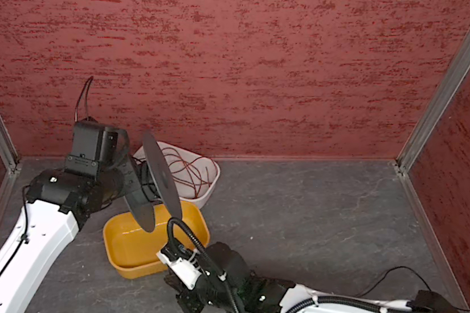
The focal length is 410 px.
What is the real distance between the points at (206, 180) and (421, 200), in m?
0.633
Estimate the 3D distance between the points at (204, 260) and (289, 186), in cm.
60.1
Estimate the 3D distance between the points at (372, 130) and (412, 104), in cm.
11.7
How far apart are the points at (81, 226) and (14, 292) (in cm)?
13.1
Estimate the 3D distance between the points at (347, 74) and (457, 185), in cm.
39.5
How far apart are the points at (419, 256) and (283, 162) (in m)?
0.443
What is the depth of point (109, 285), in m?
0.984
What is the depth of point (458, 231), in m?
1.034
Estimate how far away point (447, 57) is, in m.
1.009
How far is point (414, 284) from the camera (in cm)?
98.4
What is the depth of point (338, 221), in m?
1.095
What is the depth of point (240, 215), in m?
1.120
